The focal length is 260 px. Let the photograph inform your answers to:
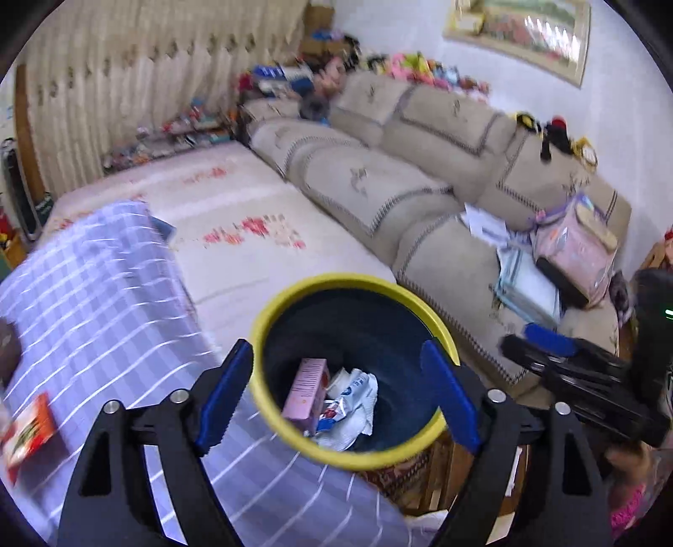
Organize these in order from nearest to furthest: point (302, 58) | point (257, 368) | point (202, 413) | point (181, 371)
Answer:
point (202, 413) → point (181, 371) → point (257, 368) → point (302, 58)

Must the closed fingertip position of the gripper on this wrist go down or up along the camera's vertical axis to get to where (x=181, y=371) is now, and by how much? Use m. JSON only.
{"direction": "down", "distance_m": 0.037}

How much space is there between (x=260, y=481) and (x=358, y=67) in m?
2.40

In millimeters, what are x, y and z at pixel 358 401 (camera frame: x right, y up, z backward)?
(38, -191, -366)

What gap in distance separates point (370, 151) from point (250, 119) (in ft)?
3.60

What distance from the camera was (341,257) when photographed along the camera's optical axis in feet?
3.52

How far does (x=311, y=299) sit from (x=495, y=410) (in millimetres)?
270

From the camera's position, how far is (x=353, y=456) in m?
0.18

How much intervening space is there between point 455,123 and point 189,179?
1634 mm

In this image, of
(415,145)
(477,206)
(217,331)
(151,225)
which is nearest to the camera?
(151,225)

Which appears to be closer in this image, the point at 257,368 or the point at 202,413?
the point at 202,413

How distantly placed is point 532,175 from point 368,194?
832mm

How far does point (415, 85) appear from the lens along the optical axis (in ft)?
4.22

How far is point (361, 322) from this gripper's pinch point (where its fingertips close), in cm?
23.9

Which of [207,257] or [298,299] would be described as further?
[207,257]

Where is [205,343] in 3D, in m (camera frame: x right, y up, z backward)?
(-0.135, -0.069, -0.242)

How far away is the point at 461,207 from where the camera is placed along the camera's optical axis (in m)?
1.10

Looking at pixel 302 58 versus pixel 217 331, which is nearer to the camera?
pixel 217 331

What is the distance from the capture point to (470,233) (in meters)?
0.83

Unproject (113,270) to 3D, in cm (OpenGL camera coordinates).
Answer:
(-23.9, 0.7, -20.5)

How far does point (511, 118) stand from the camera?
95.6cm

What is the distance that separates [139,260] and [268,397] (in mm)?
219

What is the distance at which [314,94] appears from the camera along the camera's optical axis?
1.72 m

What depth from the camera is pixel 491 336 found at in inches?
27.09

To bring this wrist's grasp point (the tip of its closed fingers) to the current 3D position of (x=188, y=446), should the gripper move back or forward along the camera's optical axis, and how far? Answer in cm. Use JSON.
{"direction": "back", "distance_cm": 8.2}

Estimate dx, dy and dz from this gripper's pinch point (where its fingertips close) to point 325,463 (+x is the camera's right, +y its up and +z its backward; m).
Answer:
(-0.007, -0.124, -0.049)

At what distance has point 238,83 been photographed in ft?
6.22
